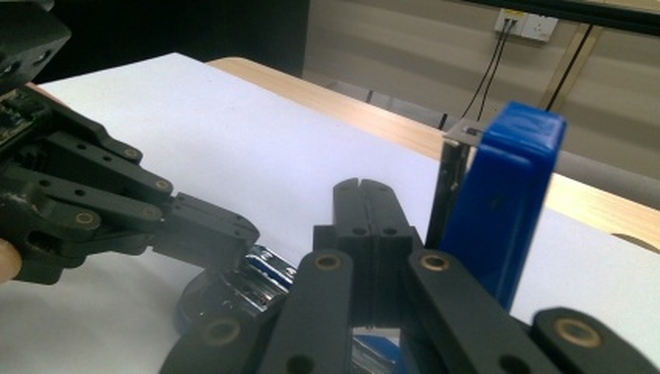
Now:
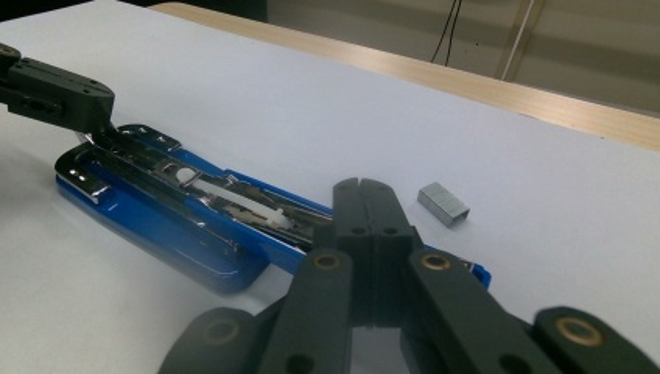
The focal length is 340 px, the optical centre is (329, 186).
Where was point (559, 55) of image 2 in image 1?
[592, 123]
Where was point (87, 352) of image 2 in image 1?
out of view
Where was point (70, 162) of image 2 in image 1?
[194, 301]
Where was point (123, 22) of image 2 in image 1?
[200, 86]
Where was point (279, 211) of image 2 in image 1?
out of view
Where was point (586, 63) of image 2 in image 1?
[620, 133]
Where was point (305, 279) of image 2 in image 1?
on the gripper
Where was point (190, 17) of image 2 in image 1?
[258, 79]
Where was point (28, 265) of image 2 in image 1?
out of view
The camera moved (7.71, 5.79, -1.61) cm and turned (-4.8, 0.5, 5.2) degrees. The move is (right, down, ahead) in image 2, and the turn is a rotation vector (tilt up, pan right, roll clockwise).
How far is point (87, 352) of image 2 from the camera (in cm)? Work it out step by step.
In image 1: out of view, so can't triangulate
Estimated depth ~ 12.2 cm
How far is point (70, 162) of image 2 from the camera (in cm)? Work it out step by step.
In image 1: (194, 301)
Lens distortion: small
With the camera's turn undone = (194, 301) rotated by (4.8, -0.5, -5.2) degrees = (204, 282)
Disparity in x = 204 - 70 = 134 px
Pixels from centre = 204 - 329 = -125 px
Depth = (focal length * move right - pixels from centre * move ahead) / disparity = (340 * 7.71 - (-125) * (-1.61)) / 134 = (2621.4 - 201.25) / 134 = 2420.15 / 134 = 18.1 cm
